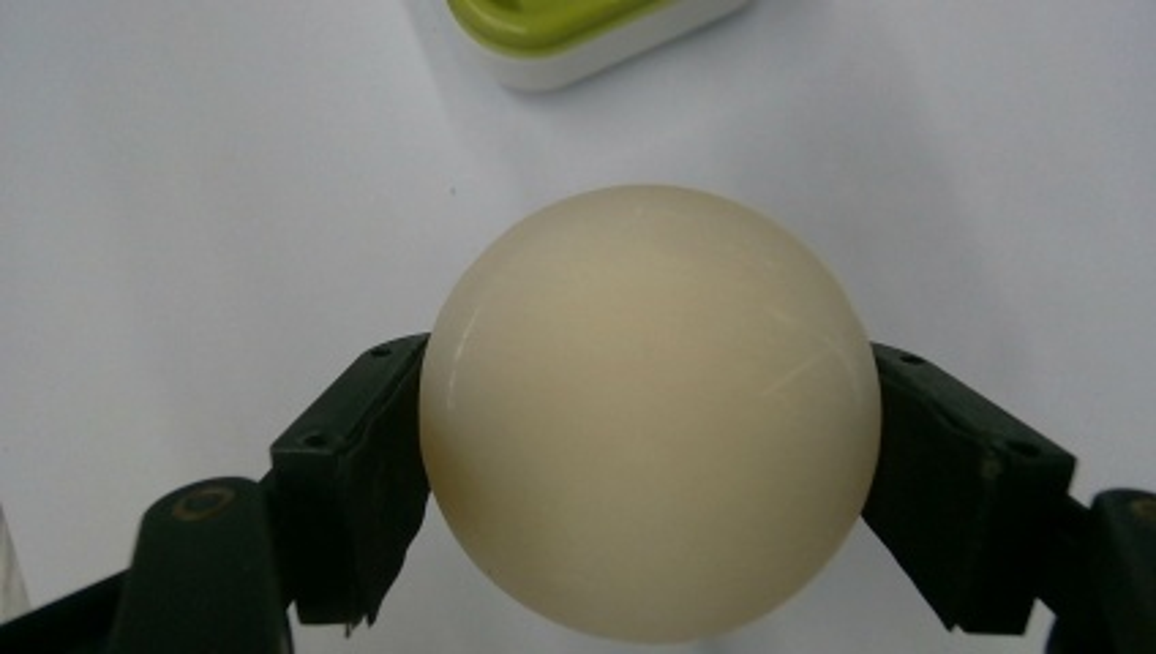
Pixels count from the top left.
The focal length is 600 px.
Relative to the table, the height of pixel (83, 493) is 0.000 m.
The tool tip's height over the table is 0.062 m.
